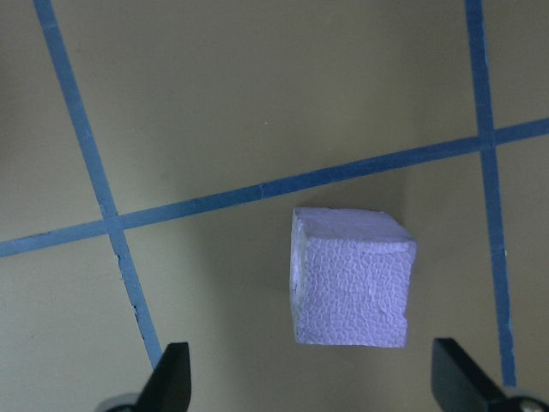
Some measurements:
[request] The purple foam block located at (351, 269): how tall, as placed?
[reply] It's 6.6 centimetres tall.
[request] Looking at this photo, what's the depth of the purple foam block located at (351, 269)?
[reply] Looks like 19.5 centimetres.
